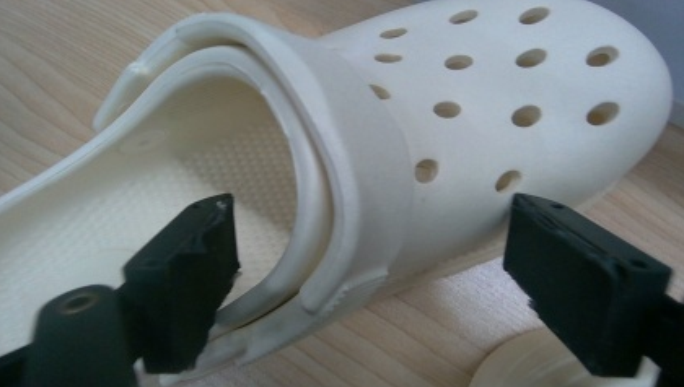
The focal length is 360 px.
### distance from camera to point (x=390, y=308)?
about 5.9 inches

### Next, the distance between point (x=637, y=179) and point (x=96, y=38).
about 11.7 inches

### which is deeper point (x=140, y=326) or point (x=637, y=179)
point (x=637, y=179)

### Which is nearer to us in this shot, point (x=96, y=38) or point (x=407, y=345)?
point (x=407, y=345)

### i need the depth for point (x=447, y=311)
about 5.9 inches

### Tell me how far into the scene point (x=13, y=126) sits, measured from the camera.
about 7.7 inches

